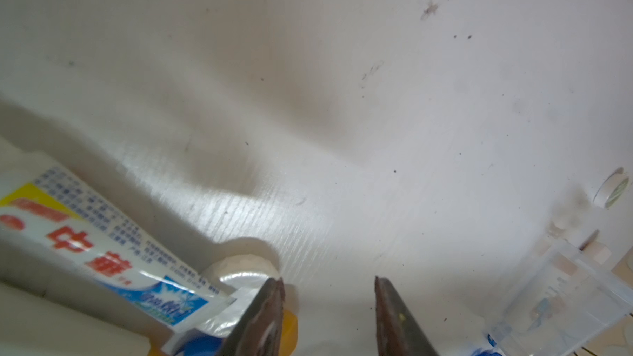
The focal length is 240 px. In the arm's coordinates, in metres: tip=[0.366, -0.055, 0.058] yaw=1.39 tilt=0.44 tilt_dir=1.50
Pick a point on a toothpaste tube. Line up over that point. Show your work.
Toothpaste tube: pixel (96, 249)
Spot straight below the gripper: (295, 225)
Gap right in the image ≈ -0.073 m
Gap up in the image ≈ 0.025 m, ignoring height (the point only appears below the landing spot because of the viewpoint)
Image right, in the arm's axes = (cos(yaw), sin(yaw)) = (cos(1.39), sin(1.39)) = (0.180, 0.984)
Image up, in the arm's axes = (-sin(yaw), cos(yaw)) = (-0.984, 0.180)
Move = gap right · image right + gap up · image up = -0.073 · (0.180, 0.984) + 0.025 · (-0.984, 0.180) = (-0.038, -0.067) m
Target = tip + move = (0.366, -0.055) + (-0.038, -0.067) = (0.328, -0.122) m
Length of the move = √((-0.038)² + (-0.067)²) = 0.077 m
Already lined up (within 0.02 m)? 0.077 ≥ 0.02, so no
